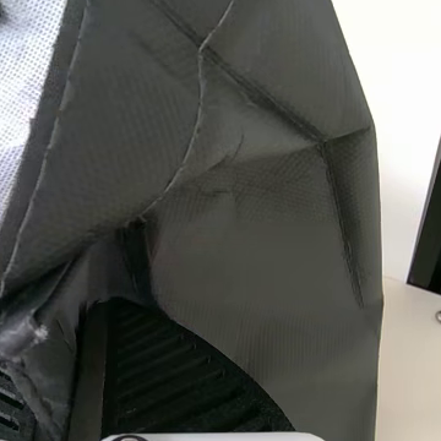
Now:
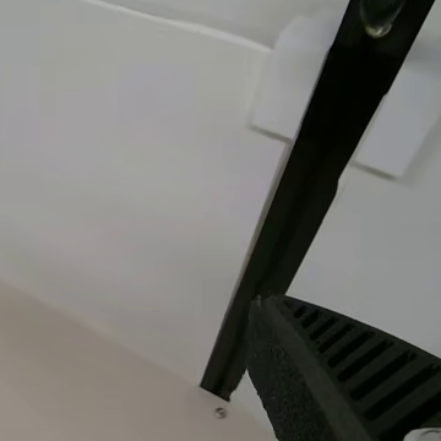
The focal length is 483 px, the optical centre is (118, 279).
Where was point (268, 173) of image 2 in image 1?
out of view
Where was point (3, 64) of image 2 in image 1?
out of view
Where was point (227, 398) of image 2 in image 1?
out of view
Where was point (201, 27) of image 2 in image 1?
out of view
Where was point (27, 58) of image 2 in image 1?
out of view
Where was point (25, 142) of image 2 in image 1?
out of view
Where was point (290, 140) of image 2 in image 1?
out of view
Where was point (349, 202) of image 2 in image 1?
out of view
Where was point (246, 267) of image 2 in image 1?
out of view
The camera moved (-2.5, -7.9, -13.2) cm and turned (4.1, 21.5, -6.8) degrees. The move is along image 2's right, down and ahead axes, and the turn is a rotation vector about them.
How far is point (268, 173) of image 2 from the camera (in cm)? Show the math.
Match in image 1: out of view, so can't triangulate
Depth ≈ 35.6 cm
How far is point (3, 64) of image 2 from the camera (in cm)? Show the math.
Match in image 1: out of view, so can't triangulate
Depth ≈ 42.4 cm
